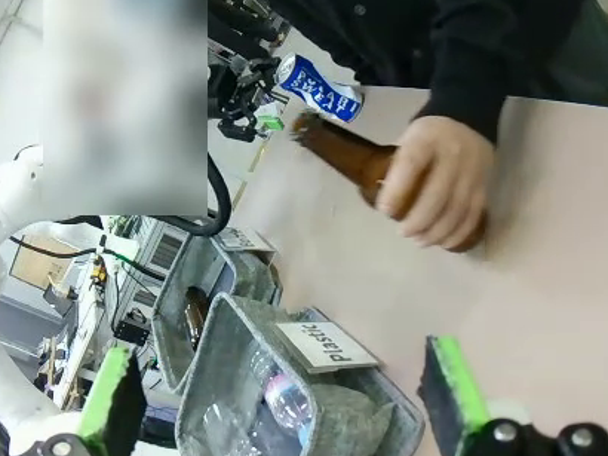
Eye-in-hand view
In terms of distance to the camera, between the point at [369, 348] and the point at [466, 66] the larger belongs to the point at [369, 348].
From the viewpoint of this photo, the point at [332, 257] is 27.2 in away.
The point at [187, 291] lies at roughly 39.1 in from the camera.
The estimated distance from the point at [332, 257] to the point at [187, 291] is 16.0 in.
